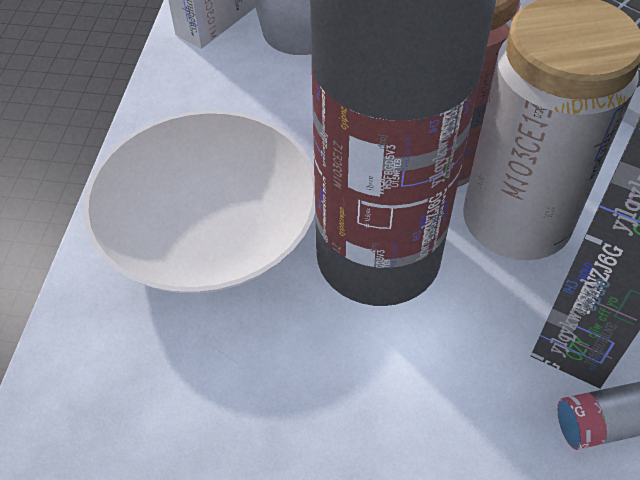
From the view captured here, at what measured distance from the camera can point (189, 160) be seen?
490 millimetres

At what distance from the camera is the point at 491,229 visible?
43.8cm

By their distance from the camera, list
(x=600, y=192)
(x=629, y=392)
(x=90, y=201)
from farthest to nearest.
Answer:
(x=600, y=192) > (x=90, y=201) > (x=629, y=392)

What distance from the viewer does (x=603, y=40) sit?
35.1 cm

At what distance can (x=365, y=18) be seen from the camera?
11.18 inches

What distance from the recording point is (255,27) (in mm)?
586

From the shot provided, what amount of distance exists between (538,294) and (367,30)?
0.721ft

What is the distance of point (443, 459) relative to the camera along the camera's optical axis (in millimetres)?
383

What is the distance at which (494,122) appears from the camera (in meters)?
0.388

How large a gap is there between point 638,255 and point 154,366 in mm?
254

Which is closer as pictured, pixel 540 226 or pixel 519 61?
pixel 519 61

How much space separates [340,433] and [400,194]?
0.130 m

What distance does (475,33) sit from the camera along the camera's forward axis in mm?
293

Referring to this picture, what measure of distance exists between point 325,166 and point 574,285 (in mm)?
130

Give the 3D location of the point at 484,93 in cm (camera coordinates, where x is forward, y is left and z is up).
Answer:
(41.9, -9.1, 8.1)

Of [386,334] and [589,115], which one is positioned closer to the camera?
[589,115]

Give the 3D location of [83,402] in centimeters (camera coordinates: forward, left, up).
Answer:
(40.3, 12.7, -8.7)
